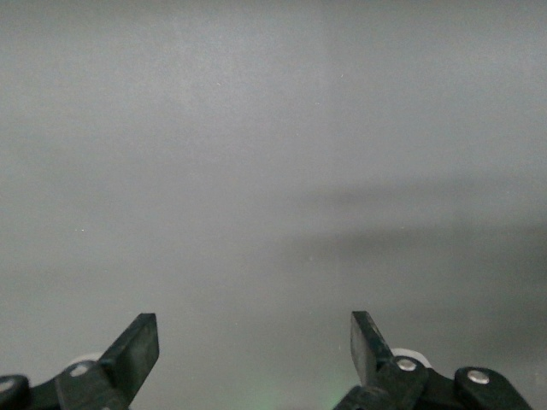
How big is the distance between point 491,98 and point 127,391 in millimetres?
565

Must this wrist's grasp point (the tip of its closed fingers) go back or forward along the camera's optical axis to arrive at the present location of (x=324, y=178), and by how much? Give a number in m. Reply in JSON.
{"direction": "forward", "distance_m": 0.356}

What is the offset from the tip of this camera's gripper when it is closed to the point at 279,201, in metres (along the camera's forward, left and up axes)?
(0.368, -0.015, 0.074)

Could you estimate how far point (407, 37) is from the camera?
0.464 metres

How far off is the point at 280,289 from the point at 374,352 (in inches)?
18.37

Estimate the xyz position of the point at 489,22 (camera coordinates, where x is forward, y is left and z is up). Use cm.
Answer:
(45.6, -29.6, 25.9)

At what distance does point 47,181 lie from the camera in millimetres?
535

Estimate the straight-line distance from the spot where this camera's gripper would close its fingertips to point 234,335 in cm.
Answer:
47.0

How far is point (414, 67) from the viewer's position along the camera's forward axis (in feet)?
1.557

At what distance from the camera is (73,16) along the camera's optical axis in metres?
0.472

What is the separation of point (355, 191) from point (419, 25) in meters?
0.251

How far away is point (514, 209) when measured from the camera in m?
0.523

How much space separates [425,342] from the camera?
59.0cm

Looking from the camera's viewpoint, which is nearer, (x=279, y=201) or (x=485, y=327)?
(x=279, y=201)

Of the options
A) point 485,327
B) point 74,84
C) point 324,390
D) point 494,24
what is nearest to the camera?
point 494,24

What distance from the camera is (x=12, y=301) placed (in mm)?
594

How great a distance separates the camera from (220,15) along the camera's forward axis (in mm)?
465

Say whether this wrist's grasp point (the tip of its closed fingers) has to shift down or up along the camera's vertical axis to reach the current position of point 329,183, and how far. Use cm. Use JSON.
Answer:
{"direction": "up", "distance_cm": 10.2}

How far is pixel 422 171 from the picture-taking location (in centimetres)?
51.2

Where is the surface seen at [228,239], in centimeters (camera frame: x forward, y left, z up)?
(55.2, 7.9, -5.1)

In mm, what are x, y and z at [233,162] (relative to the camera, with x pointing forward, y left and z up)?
(518, 66, 72)

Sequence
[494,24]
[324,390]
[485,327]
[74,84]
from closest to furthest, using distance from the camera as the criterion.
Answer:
[494,24], [74,84], [485,327], [324,390]

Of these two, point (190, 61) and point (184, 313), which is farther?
point (184, 313)

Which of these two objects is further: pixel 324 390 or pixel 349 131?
pixel 324 390

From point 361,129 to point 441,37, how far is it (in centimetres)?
16.5

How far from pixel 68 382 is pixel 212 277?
47.7cm

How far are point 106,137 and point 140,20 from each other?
179mm
